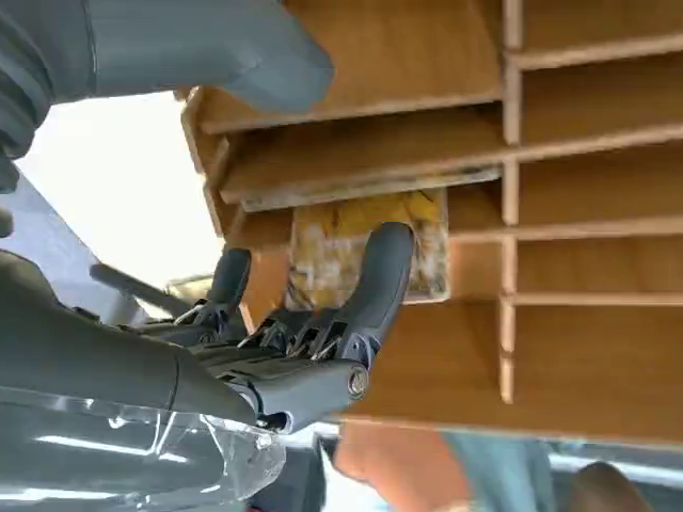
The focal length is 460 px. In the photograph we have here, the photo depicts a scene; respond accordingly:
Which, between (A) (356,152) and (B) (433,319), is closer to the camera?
(A) (356,152)

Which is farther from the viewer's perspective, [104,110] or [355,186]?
[104,110]

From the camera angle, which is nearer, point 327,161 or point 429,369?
point 327,161

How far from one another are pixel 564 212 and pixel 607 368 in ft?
0.28

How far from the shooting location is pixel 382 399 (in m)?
0.21

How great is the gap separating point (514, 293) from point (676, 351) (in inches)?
3.35

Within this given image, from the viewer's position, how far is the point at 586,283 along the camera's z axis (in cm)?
16.1

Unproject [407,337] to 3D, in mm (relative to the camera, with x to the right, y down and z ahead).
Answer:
(32, 40, 225)

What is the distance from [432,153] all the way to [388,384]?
0.370ft

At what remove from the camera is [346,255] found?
0.15m

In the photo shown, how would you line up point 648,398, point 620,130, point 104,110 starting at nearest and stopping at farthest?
point 620,130 → point 648,398 → point 104,110

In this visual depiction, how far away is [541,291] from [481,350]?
58mm

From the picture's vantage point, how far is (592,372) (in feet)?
0.64

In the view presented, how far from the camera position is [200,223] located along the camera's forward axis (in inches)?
13.43

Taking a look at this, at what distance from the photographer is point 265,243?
0.571ft

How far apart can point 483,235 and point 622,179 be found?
48 mm

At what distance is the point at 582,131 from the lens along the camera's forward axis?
0.430 feet

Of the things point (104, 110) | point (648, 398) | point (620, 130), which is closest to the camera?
point (620, 130)

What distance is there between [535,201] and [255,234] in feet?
0.33

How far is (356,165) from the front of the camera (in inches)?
5.86

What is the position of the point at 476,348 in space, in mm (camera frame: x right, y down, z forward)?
(61, 42, 213)

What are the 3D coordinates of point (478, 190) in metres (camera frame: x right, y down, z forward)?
(0.048, -0.023, 0.164)

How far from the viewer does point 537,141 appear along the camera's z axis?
13.3 cm
